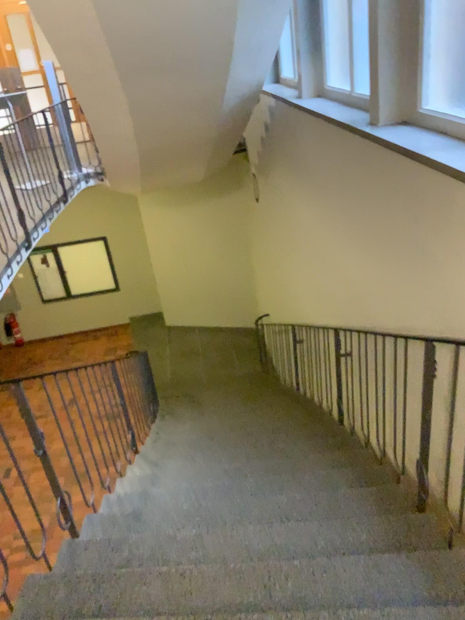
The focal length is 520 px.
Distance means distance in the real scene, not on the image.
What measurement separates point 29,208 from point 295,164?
7.80 ft

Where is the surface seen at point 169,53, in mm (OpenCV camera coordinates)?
(-395, -1596, 3311)

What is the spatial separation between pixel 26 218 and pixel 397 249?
3337mm

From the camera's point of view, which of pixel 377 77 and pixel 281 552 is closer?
pixel 281 552

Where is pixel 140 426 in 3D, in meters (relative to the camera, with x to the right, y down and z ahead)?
(-0.73, 0.99, 4.19)

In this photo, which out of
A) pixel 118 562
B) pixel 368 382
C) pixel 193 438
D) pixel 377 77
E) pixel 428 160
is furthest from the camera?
pixel 193 438

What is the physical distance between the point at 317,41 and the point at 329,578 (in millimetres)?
3942

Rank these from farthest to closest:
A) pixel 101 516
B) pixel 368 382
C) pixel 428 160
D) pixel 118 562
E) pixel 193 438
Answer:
pixel 193 438, pixel 368 382, pixel 101 516, pixel 428 160, pixel 118 562

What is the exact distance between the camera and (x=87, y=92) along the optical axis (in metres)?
3.83

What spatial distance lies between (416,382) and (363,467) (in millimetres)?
754

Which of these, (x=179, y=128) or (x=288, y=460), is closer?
(x=288, y=460)

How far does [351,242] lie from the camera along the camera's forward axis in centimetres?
340

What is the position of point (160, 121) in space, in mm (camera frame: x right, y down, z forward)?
(-588, -1496, 4258)

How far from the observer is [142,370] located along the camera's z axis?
4895mm

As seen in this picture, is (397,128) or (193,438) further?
(193,438)

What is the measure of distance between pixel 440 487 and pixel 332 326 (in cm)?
197

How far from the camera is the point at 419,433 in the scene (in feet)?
8.40

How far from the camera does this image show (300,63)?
445 centimetres

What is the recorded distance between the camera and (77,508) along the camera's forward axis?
2520 mm

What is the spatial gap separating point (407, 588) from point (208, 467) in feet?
5.82

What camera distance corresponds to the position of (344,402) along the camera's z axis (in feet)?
12.9

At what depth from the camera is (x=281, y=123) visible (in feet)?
14.5

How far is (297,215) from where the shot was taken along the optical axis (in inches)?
178
